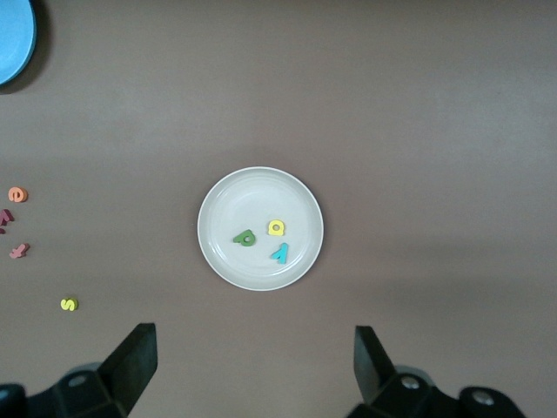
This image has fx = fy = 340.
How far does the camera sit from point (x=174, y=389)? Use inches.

23.7in from the camera.

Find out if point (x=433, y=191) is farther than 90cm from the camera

Nope

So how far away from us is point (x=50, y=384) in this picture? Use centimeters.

That's 61.3cm.

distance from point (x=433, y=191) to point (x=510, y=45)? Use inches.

Looks like 9.5in.

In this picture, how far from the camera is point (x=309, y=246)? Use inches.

The depth is 21.4in.

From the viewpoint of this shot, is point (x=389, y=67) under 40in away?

Yep

